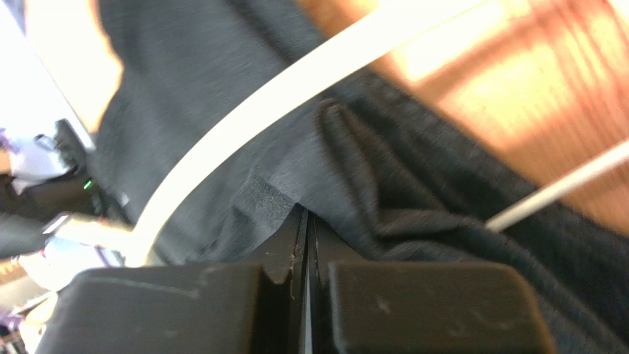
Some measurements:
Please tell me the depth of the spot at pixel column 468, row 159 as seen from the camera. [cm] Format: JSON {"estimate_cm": 12.5}
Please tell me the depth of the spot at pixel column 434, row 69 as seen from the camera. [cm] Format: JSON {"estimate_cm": 12.7}
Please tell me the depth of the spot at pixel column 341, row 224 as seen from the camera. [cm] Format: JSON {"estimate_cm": 11.3}
